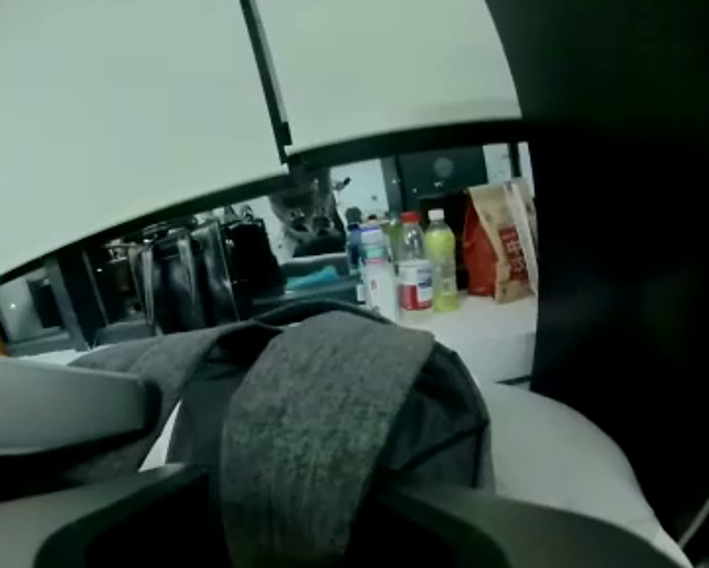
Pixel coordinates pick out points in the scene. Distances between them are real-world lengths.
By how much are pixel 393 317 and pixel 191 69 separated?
0.71 m

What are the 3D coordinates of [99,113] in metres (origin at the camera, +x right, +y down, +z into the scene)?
(-0.610, -0.476, 0.536)

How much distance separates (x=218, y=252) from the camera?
0.57m

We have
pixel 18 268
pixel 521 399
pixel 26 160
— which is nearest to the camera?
pixel 521 399

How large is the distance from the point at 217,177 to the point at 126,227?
11.85 inches

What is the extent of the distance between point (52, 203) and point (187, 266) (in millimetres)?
545

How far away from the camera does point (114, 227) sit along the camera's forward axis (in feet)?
1.99

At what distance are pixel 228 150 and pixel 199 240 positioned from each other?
0.721ft

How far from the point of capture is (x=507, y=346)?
0.53 m

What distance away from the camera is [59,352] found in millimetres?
713

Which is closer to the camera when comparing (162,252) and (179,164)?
(162,252)

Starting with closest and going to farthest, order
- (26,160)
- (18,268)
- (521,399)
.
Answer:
1. (521,399)
2. (26,160)
3. (18,268)

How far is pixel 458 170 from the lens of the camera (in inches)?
47.66

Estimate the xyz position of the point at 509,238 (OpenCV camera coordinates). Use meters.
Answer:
(0.336, -0.100, 0.649)

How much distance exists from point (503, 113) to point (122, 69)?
2.969 feet

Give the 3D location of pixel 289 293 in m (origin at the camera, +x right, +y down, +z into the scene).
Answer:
(-0.178, 0.026, 0.816)

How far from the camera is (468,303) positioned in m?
0.70

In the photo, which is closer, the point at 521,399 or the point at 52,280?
the point at 521,399

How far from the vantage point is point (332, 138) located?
62.4 cm

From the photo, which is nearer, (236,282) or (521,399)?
(521,399)

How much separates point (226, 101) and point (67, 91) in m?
0.50

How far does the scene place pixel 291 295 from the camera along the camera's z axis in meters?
0.79

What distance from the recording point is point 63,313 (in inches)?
26.64
